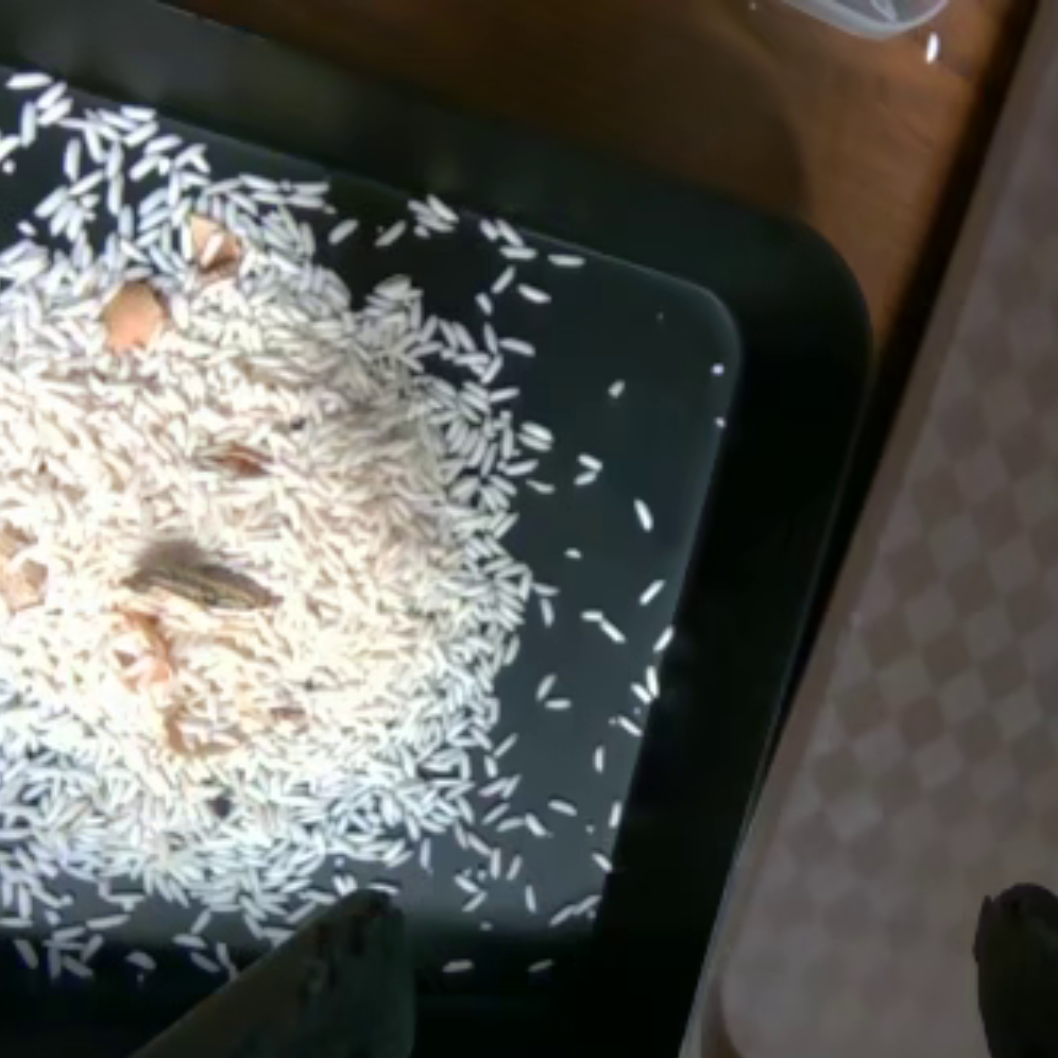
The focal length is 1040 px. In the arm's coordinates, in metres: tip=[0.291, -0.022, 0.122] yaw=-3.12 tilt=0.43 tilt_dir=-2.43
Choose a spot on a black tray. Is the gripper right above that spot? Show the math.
Black tray: at (712, 288)
Where the gripper would land: (476, 624)
Offset right in the image ≈ 0.050 m
Offset up in the image ≈ 0.069 m
Image right, in the arm's axes = (cos(yaw), sin(yaw)) = (cos(-3.12), sin(-3.12)) = (-1.000, -0.022)
Image up, in the arm's axes = (-sin(yaw), cos(yaw)) = (0.022, -1.000)
Move = offset right × image right + offset up × image up = 0.050 × (-1.000, -0.022) + 0.069 × (0.022, -1.000) = (-0.048, -0.070) m
Target = tip + move = (0.291, -0.022) + (-0.048, -0.070) = (0.243, -0.092) m
Distance to move = √((-0.048)² + (-0.070)²) = 0.085 m
Lined up (within 0.02 m)? 0.085 ≥ 0.02, so no
